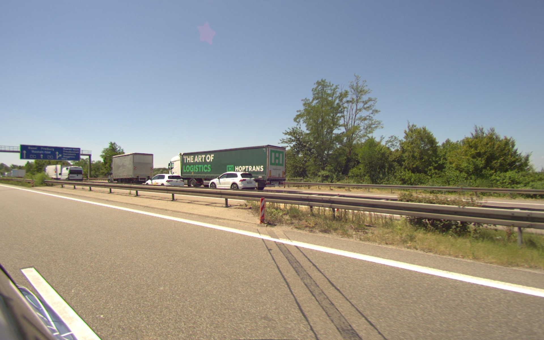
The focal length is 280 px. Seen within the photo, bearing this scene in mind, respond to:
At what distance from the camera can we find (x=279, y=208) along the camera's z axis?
9.43 meters

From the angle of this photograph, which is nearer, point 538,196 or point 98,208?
point 98,208

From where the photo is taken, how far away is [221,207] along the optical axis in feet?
36.2

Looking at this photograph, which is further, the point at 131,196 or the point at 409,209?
the point at 131,196

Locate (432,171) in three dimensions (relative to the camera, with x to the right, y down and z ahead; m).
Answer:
(15.57, 0.23, 26.72)

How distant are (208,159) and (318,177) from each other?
45.8 feet

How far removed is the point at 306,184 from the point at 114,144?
2556 inches

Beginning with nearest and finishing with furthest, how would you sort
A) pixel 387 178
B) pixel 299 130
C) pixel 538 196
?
pixel 538 196
pixel 387 178
pixel 299 130

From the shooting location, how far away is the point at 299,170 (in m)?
24.8

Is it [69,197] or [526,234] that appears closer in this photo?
[526,234]

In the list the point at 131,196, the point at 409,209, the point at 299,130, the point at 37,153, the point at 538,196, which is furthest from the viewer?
the point at 37,153

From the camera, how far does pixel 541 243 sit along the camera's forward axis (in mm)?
5237

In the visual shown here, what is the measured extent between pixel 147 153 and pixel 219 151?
381 inches

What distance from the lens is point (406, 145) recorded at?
28623 mm

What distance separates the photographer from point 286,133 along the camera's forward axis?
36.9m

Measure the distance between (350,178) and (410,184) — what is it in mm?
7035

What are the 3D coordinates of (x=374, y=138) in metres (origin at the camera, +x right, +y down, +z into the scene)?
(12.59, -3.48, 33.18)

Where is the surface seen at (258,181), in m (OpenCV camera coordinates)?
(-0.65, 0.85, 20.48)

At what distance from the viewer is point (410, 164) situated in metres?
28.1

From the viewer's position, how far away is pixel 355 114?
117 ft

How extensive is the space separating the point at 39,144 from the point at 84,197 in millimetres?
71202

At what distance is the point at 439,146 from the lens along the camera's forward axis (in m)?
28.1

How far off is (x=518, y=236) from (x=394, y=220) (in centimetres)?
279
